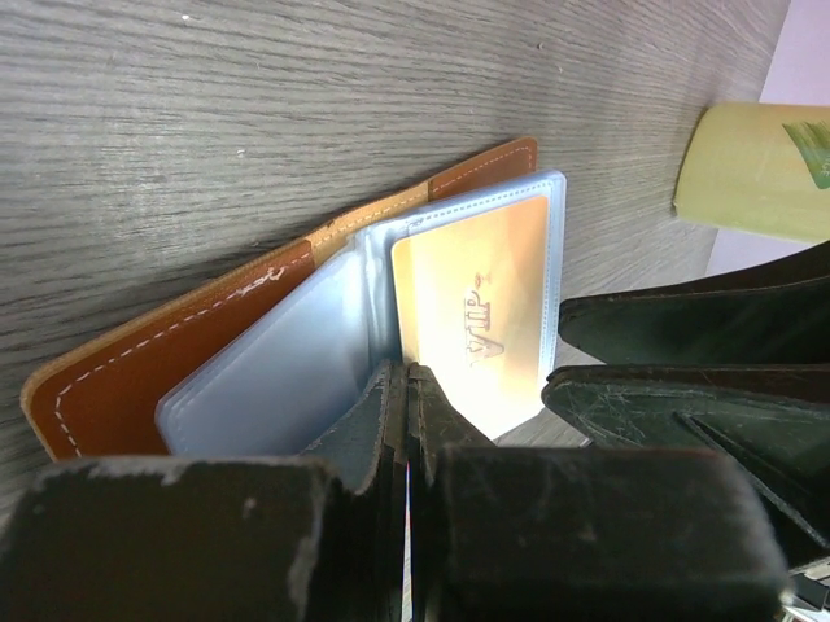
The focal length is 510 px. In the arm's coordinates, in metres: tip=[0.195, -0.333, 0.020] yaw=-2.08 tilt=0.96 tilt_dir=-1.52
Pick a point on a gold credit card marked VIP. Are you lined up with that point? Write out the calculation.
Gold credit card marked VIP: at (483, 312)
Spot straight below the gripper: (382, 366)
Gap right in the picture: about 0.024 m
Gap up in the picture: about 0.015 m
Picture right, in the arm's axes = (cos(yaw), sin(yaw)) = (cos(-2.08), sin(-2.08)) = (-0.487, -0.873)
Picture up, in the arm's axes = (-sin(yaw), cos(yaw)) = (0.873, -0.487)
Move = gap right * picture right + gap up * picture up = 0.024 * (-0.487, -0.873) + 0.015 * (0.873, -0.487) = (0.001, -0.028) m
Target = tip + move = (0.195, -0.333) + (0.001, -0.028) = (0.196, -0.361) m
Distance to move = sqrt(0.001^2 + (-0.028)^2) = 0.028 m
Lined up (within 0.02 m)? 0.028 >= 0.02, so no
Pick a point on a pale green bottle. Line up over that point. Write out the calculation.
Pale green bottle: at (759, 170)
Spot straight below the gripper: (382, 366)
Gap right in the picture: about 0.289 m
Gap up in the picture: about 0.031 m
Picture right, in the arm's axes = (cos(yaw), sin(yaw)) = (cos(-2.08), sin(-2.08)) = (-0.487, -0.873)
Picture up, in the arm's axes = (-sin(yaw), cos(yaw)) = (0.873, -0.487)
Move = gap right * picture right + gap up * picture up = 0.289 * (-0.487, -0.873) + 0.031 * (0.873, -0.487) = (-0.114, -0.267) m
Target = tip + move = (0.195, -0.333) + (-0.114, -0.267) = (0.081, -0.600) m
Distance to move = sqrt((-0.114)^2 + (-0.267)^2) = 0.290 m
Already lined up (within 0.02 m)? 0.290 >= 0.02, so no
